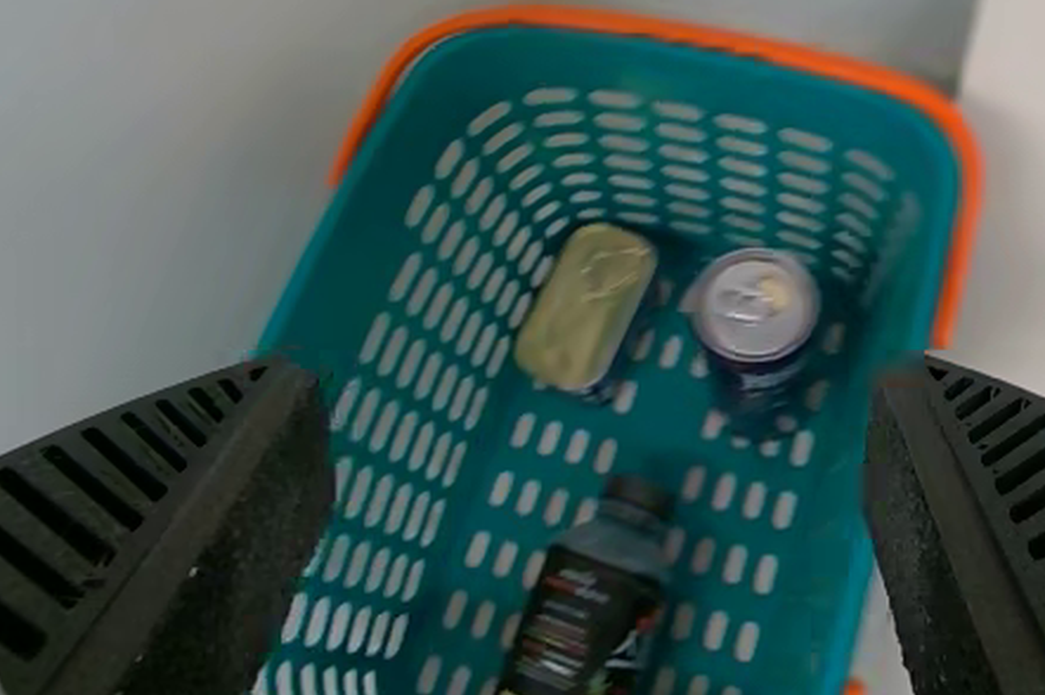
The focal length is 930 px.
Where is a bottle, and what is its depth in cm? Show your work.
Location: (582, 644)
Edge pixels: (524, 619), (638, 664)
Size in the image = sqrt((638 - 524)^2 + (664 - 619)^2) = 123 px
Physical size ≈ 6.0 cm
Distance from the camera = focal length * physical size / size in the image = 930 * 6.0 / 123 = 45.4 cm
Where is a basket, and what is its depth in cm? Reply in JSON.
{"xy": [405, 431], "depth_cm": 47.8}
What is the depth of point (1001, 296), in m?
0.413
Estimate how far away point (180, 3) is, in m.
0.420
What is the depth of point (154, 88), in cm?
42.3
